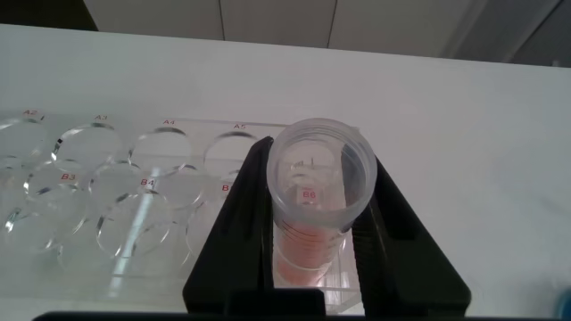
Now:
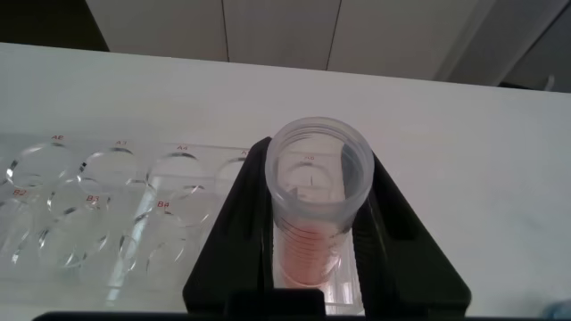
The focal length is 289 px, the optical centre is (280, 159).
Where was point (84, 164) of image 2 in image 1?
[60, 141]
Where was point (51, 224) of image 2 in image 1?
[21, 205]
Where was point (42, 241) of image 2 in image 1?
[10, 224]
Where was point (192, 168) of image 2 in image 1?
[180, 144]
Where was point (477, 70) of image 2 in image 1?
[481, 51]
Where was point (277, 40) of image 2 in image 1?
[274, 21]
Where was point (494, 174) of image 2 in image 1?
[505, 152]
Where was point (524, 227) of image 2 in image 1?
[536, 208]
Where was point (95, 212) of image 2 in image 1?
[72, 193]
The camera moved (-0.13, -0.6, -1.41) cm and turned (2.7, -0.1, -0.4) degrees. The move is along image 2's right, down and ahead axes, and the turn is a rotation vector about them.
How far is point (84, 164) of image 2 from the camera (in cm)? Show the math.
Match in image 1: (60, 141)
Lens distortion: small
Corrected for the turn = (60, 141) rotated by (-2.7, 0.1, 0.4) degrees = (61, 153)
Shift in x = 61 − 84 = -23 px
Pixels from centre = 61 − 280 = -219 px
Depth = (focal length × move right − pixels from centre × move ahead) ÷ shift = (289 × (-0.13) − (-219) × (-1.41)) ÷ (-23) = (-37.57 − 308.79) ÷ (-23) = -346.36 ÷ (-23) = 15.1 cm
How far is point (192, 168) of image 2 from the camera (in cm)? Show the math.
Match in image 1: (180, 144)
Lens distortion: small
Corrected for the turn = (180, 144) rotated by (-2.7, 0.1, 0.4) degrees = (181, 157)
Shift in x = 181 − 192 = -11 px
Pixels from centre = 181 − 280 = -99 px
Depth = (focal length × move right − pixels from centre × move ahead) ÷ shift = (289 × (-0.13) − (-99) × (-1.41)) ÷ (-11) = (-37.57 − 139.59) ÷ (-11) = -177.16 ÷ (-11) = 16.1 cm
